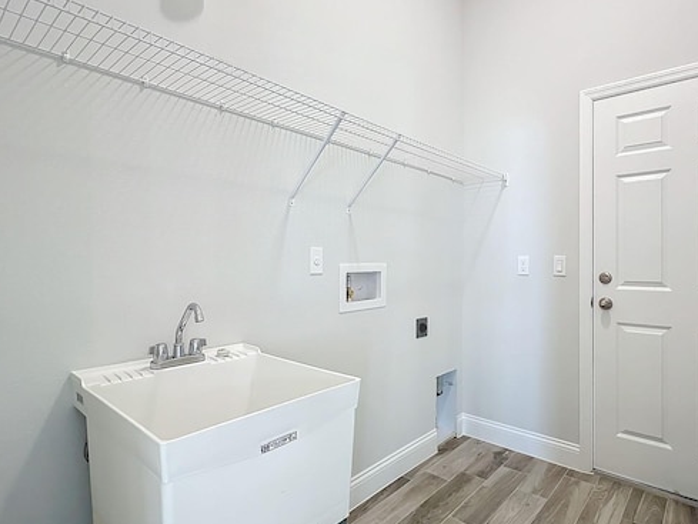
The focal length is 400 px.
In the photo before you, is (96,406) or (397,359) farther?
(397,359)

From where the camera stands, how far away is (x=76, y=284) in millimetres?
1084

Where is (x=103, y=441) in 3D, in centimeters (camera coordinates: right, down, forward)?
(-55, 41, 92)

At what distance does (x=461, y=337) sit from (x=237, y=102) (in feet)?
6.42

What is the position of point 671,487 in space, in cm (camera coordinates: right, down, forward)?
(157, 109, 188)

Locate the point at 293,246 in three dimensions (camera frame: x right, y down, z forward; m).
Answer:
(-0.22, -0.06, 1.62)

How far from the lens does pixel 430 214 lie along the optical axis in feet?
7.71

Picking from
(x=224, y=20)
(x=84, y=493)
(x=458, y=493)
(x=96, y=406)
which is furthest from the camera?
(x=458, y=493)

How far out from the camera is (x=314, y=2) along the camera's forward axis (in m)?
1.69

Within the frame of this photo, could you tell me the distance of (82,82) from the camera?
1083mm

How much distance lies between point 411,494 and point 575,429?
0.99m

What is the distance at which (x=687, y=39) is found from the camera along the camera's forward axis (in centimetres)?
183

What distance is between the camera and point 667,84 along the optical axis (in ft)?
6.17

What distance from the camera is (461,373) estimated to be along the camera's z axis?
102 inches

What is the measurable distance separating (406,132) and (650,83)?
122 centimetres

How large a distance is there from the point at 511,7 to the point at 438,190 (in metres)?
1.21

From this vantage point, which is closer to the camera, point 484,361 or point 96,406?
point 96,406

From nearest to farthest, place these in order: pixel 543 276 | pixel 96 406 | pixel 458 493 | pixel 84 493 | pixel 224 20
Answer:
pixel 96 406 → pixel 84 493 → pixel 224 20 → pixel 458 493 → pixel 543 276

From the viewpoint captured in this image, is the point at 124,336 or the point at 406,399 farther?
the point at 406,399

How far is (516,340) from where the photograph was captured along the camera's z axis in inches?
93.6

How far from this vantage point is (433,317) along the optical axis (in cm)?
236

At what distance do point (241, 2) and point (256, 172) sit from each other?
0.60 meters

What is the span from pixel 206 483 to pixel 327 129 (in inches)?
54.3
